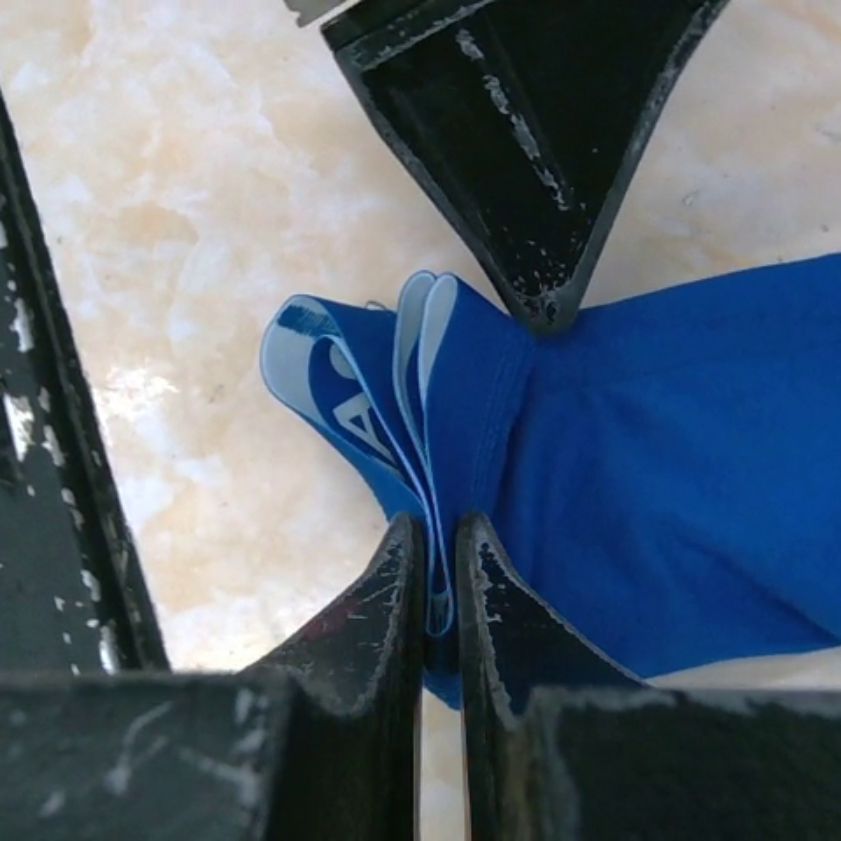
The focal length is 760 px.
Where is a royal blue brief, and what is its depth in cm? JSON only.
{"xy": [820, 451], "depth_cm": 19.0}
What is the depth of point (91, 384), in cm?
20.1
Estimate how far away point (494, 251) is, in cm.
17.3
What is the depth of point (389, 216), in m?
0.219
